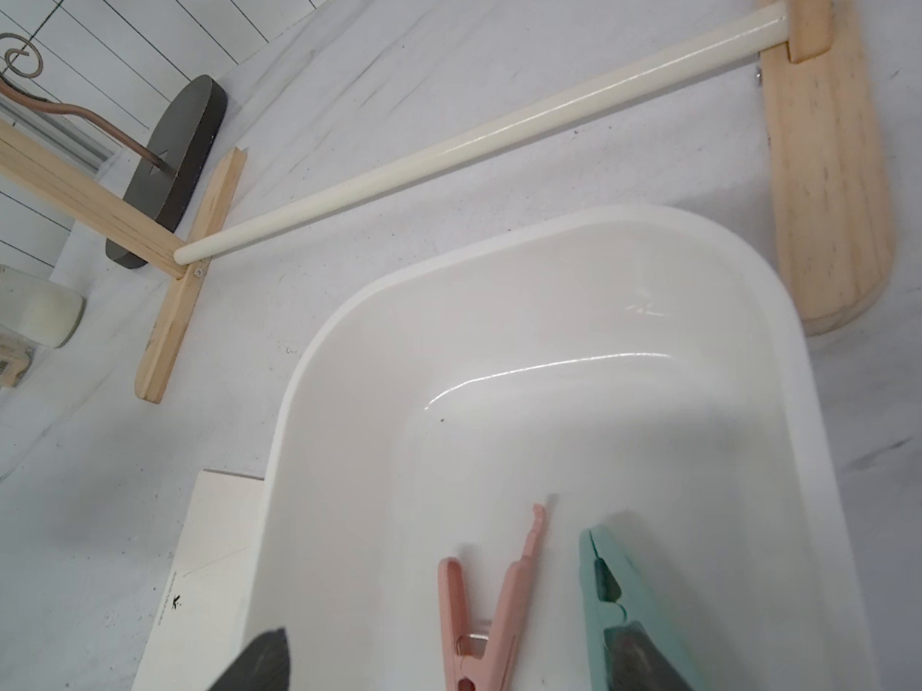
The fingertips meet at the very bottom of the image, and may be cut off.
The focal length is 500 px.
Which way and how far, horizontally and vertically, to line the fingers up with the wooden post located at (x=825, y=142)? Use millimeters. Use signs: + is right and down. [124, -79]
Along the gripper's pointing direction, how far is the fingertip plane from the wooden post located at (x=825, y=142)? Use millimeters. 119
